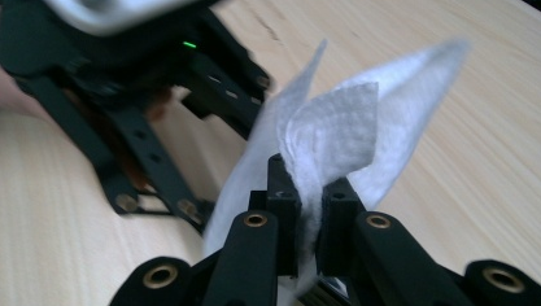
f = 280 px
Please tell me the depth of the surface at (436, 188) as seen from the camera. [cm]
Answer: The camera is 20.3 cm from the surface at (436, 188).
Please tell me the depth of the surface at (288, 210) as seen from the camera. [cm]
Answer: The camera is 7.4 cm from the surface at (288, 210).
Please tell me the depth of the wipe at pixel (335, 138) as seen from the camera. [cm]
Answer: The camera is 8.8 cm from the wipe at pixel (335, 138).
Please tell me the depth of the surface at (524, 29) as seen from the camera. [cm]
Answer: The camera is 32.6 cm from the surface at (524, 29).
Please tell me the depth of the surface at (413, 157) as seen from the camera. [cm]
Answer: The camera is 21.7 cm from the surface at (413, 157).
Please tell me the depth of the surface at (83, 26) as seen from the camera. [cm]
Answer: The camera is 7.3 cm from the surface at (83, 26).
